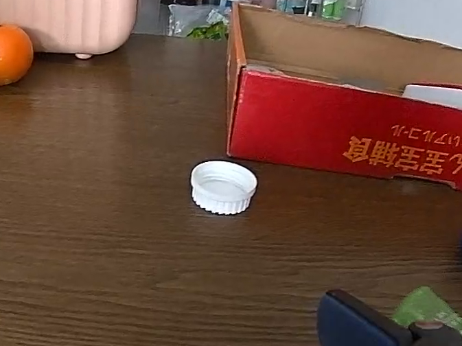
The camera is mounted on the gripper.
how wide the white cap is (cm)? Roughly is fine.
4 cm

